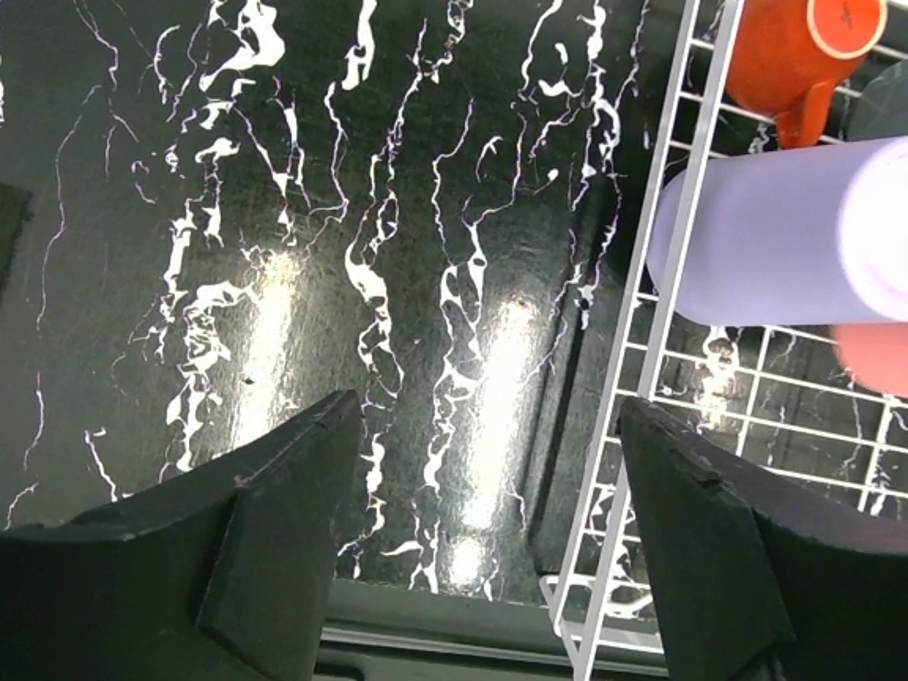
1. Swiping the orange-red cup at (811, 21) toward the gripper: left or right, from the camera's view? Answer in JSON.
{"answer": "left"}
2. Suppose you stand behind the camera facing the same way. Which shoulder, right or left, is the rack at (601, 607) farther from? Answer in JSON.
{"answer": "left"}
